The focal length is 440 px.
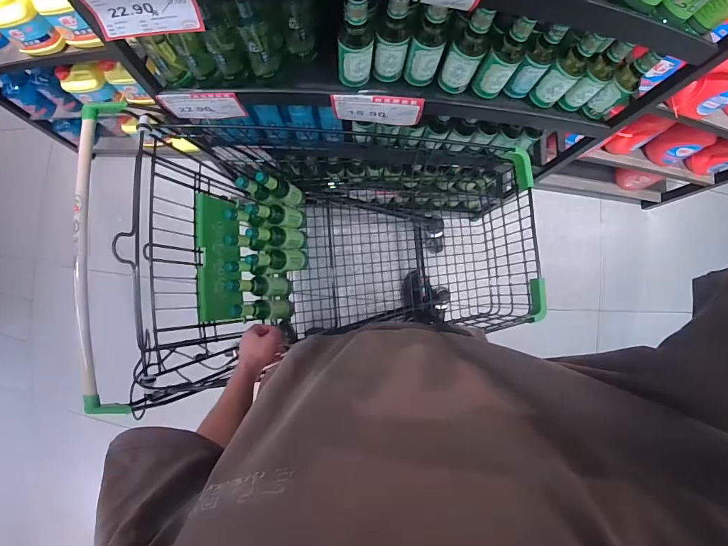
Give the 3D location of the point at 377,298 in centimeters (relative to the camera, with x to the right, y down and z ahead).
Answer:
(3.5, 6.7, 116.1)

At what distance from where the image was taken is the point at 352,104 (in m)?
0.66

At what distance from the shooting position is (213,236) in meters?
0.85

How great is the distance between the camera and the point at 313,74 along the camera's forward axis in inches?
25.42

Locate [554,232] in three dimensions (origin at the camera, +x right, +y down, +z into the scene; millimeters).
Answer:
(736, -152, 1579)

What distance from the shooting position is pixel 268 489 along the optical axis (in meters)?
0.26

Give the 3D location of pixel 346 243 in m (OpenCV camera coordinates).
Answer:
(-0.045, -0.076, 1.123)

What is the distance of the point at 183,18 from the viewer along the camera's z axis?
15.78 inches

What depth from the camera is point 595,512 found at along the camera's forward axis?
19.3 cm

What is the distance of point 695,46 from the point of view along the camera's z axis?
35.6 cm

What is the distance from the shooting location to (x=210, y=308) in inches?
32.84

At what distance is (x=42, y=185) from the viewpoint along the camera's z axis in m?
1.39

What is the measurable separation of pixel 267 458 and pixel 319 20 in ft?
1.91
